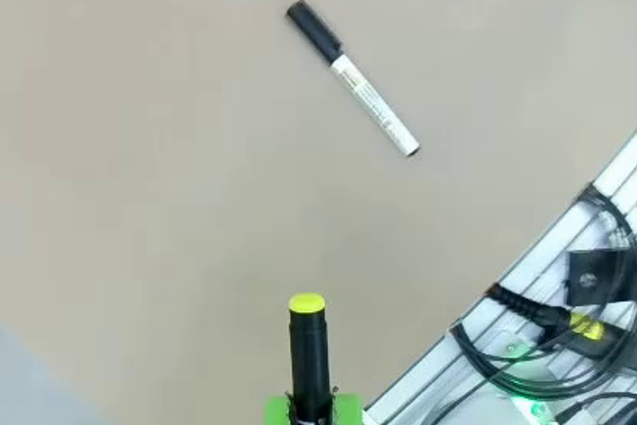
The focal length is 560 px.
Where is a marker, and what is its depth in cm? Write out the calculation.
Position in the image: (305, 19)
Edges: (293, 4), (415, 152)
Span in the image = √((415 - 293)² + (152 - 4)²) = 192 px
Real span ≈ 13.9 cm
Depth = focal length · real span / span in the image = 560 · 13.9 / 192 = 40.5 cm
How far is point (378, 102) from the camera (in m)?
0.393
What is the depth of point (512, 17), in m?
0.378
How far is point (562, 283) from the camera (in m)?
0.572
